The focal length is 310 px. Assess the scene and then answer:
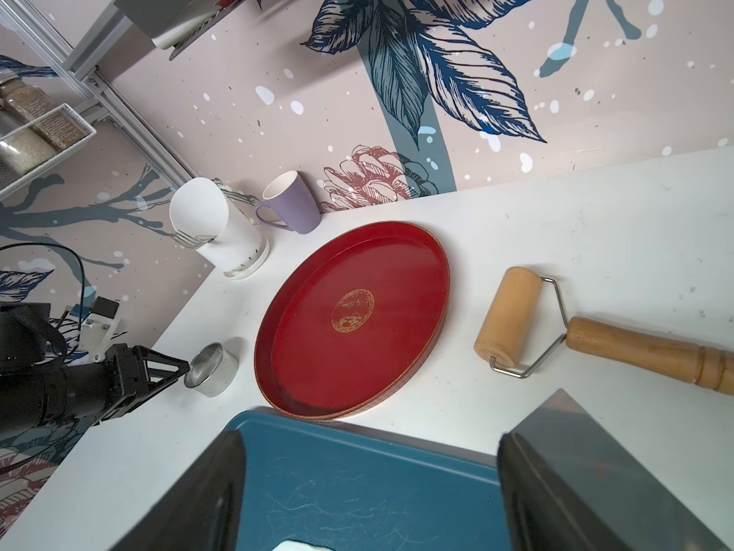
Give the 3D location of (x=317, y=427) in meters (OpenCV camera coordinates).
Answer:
(-0.054, 0.160, 0.355)

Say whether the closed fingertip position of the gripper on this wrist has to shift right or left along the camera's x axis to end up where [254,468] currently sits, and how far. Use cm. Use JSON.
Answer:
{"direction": "left", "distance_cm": 13.4}

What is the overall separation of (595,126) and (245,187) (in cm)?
69.2

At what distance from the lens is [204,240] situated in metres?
0.582

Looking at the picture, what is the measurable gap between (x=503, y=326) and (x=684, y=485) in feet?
0.497

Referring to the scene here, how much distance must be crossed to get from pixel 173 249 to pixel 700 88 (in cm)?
96.8

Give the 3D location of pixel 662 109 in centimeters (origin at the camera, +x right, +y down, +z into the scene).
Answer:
(35.8, -18.8, 34.9)

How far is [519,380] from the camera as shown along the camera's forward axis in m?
0.288

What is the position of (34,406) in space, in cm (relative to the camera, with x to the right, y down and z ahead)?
(-34.1, 12.6, 34.2)

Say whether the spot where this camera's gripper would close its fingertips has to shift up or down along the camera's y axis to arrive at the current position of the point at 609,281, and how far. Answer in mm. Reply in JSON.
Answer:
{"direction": "up", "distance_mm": 44}

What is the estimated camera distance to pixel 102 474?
496 millimetres

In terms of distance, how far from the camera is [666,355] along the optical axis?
0.725 ft

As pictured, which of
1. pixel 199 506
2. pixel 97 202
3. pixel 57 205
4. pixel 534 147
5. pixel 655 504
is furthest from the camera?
pixel 97 202

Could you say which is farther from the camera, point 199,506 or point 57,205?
point 57,205

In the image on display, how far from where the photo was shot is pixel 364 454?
1.020 feet

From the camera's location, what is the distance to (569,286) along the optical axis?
12.60 inches

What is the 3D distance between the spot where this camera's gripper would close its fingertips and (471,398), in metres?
0.234

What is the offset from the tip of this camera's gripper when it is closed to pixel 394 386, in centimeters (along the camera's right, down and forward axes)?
(2.4, 6.0, 23.3)

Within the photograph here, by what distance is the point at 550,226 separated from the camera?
38.1 centimetres

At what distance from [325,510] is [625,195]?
1.530 feet

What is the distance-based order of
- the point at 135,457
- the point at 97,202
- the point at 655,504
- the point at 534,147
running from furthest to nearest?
the point at 97,202, the point at 135,457, the point at 534,147, the point at 655,504

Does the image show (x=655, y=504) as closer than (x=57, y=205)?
Yes

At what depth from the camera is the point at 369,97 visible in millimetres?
487

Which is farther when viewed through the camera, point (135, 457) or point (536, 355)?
point (135, 457)

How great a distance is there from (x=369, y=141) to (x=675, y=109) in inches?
16.30

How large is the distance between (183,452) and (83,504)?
17.7cm

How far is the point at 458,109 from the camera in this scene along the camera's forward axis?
449 millimetres
